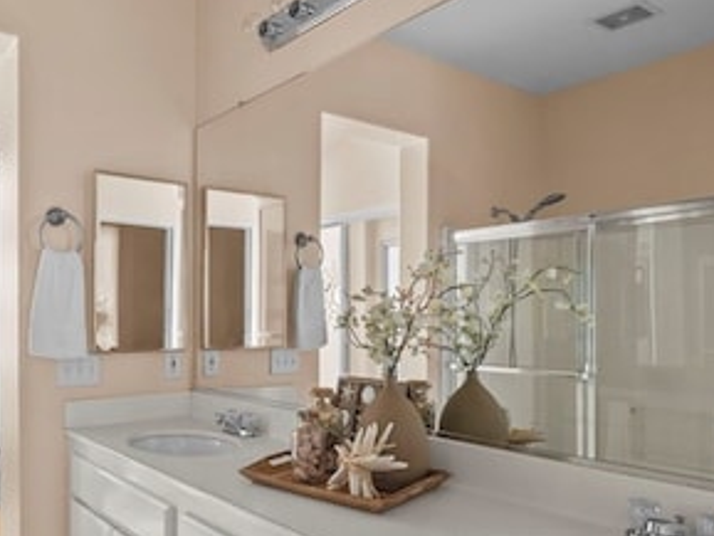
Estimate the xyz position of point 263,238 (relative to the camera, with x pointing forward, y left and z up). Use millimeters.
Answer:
(2160, 356, 104)

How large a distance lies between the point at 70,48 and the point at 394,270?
1435 millimetres

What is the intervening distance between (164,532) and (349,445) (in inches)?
20.9

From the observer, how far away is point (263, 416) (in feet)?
6.63

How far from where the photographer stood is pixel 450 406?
5.18ft

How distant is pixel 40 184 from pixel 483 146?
4.62 feet

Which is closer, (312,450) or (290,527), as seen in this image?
(290,527)

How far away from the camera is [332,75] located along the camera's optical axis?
192cm

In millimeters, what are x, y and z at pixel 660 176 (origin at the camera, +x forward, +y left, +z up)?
(1365, -540, 164)

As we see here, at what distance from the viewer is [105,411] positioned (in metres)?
2.02

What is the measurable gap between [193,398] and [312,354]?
64 centimetres

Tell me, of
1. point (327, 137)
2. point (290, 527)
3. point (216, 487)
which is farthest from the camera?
point (327, 137)

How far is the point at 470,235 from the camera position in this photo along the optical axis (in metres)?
1.56

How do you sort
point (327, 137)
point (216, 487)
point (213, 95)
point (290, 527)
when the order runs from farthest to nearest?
point (213, 95)
point (327, 137)
point (216, 487)
point (290, 527)

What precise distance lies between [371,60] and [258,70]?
530 millimetres

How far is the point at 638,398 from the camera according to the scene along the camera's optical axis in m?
1.36

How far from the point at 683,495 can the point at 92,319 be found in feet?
5.68

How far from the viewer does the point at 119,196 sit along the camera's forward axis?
213 cm

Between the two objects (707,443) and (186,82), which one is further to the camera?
(186,82)

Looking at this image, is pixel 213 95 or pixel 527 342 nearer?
pixel 527 342

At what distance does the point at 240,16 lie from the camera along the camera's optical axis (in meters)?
2.24

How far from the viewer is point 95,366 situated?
6.63 ft

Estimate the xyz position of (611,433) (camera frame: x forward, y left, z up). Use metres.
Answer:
(1.37, -0.48, -0.34)
